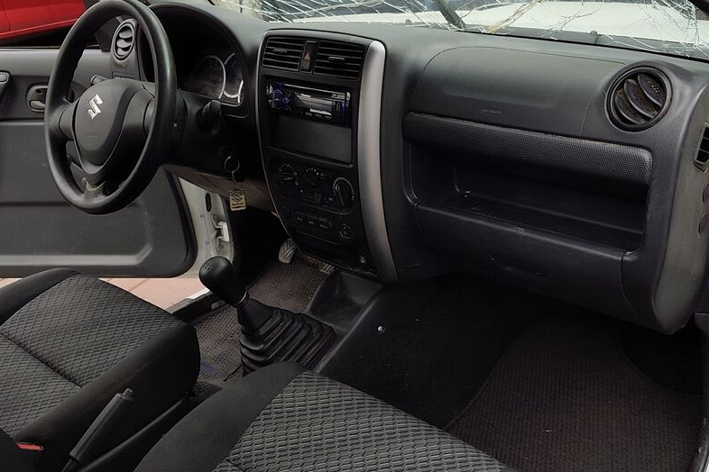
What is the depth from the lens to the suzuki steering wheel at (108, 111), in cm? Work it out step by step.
Opposite edges: (108, 0), (107, 215)
Actual span across the line of sight ≈ 37.7 cm
Apparent span = √((108 − 107)² + (215 − 0)²) = 215 px
Focal length ≈ 720 px
Depth = focal length × actual span ÷ apparent span = 720 × 37.7 ÷ 215 = 126.3 cm
